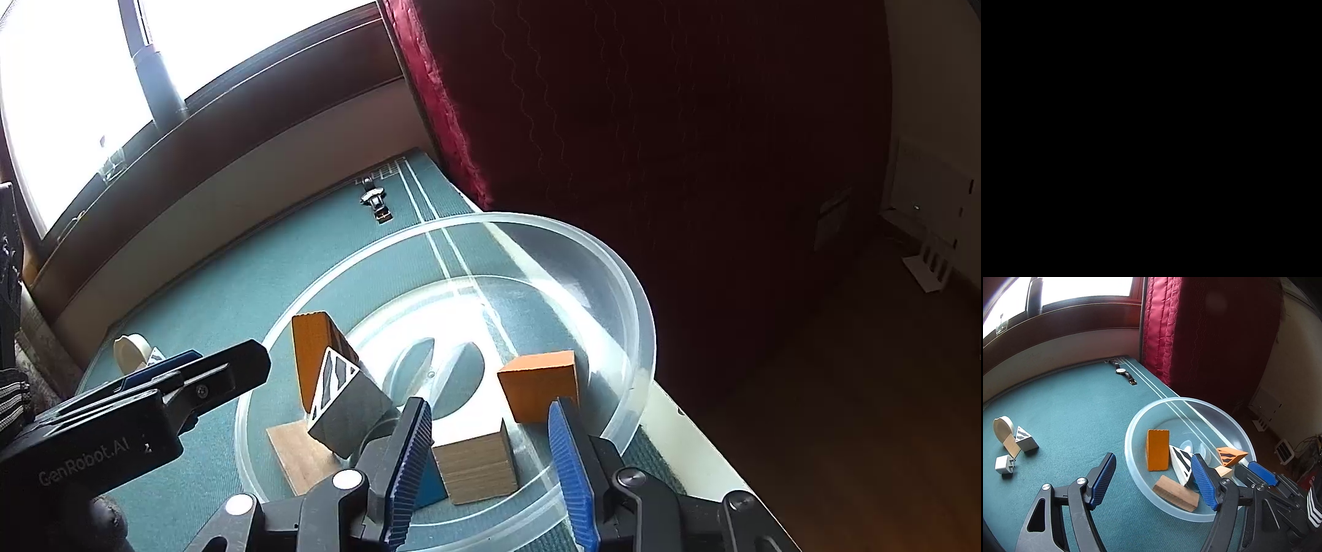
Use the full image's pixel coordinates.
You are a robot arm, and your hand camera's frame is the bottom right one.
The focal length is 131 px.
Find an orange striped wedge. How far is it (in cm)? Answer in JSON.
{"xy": [1231, 454], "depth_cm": 18.3}
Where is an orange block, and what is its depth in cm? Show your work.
Position in the image: (1157, 449)
Edges: (1146, 450), (1169, 450)
Size in pixels = 1169 - 1146 = 23 px
Physical size ~ 3.2 cm
Depth = focal length * physical size / size in pixels = 131 * 3.2 / 23 = 18.2 cm
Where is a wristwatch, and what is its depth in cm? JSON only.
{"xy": [1122, 372], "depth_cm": 36.6}
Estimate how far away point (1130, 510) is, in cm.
13.4
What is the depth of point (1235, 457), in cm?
17.1
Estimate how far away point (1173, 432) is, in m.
0.237
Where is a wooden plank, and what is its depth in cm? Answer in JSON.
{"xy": [1176, 493], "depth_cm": 13.7}
